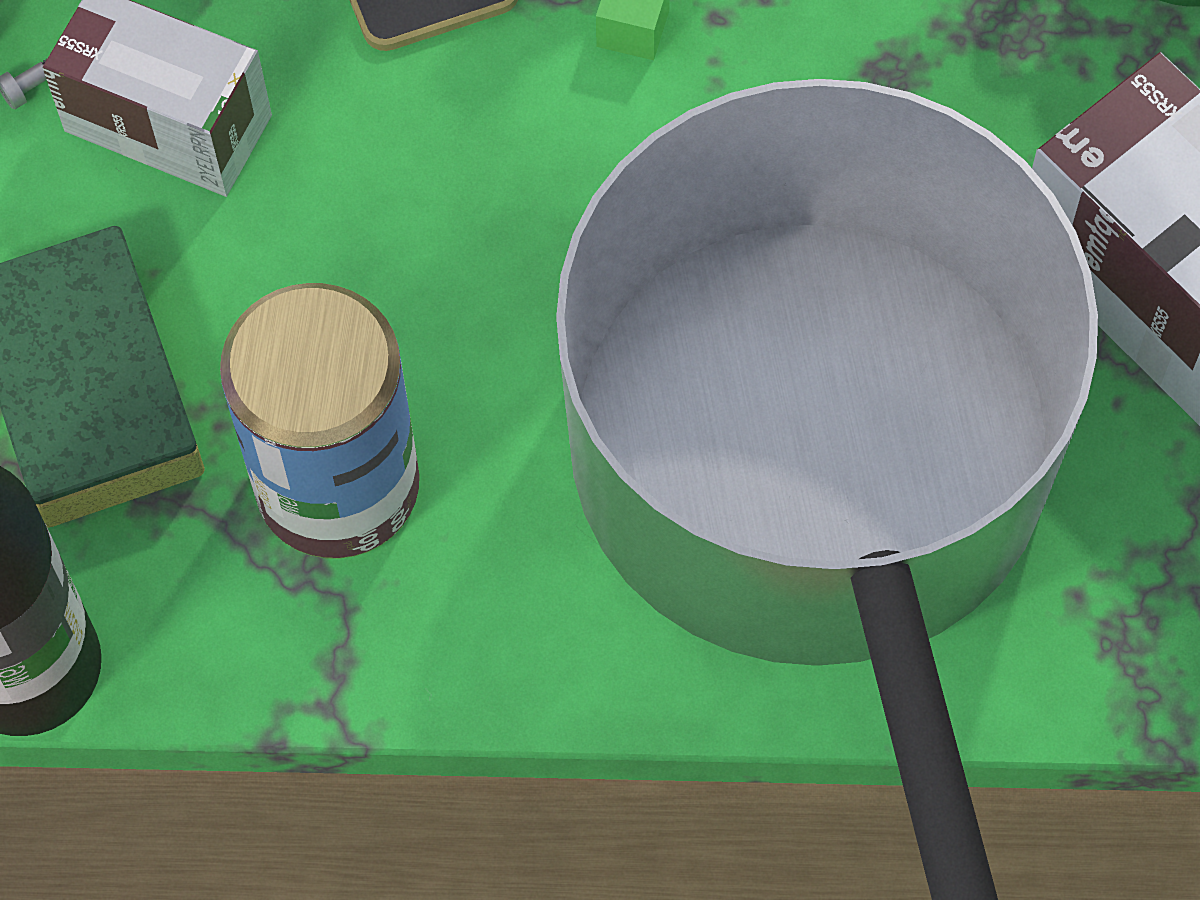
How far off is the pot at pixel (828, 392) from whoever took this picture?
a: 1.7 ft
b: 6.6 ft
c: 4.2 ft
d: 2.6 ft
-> c
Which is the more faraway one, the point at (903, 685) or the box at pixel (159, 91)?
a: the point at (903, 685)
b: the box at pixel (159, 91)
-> b
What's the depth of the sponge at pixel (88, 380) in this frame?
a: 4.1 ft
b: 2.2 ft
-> a
